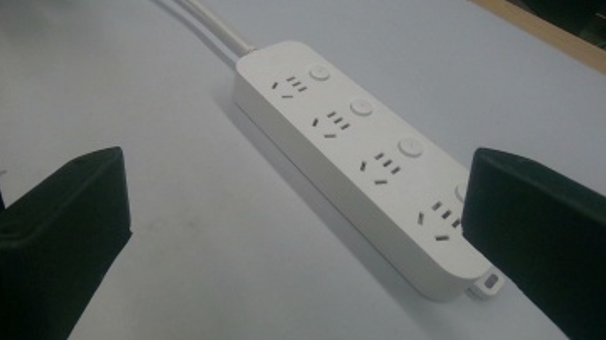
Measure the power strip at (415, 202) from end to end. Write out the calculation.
Actual size ≈ 21.0 cm
Endpoints: (265, 49), (499, 288)
Size in pixels = √((499 − 265)² + (288 − 49)²) = 334 px
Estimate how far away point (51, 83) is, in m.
0.28
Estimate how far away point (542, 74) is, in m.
0.35
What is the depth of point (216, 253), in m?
0.20
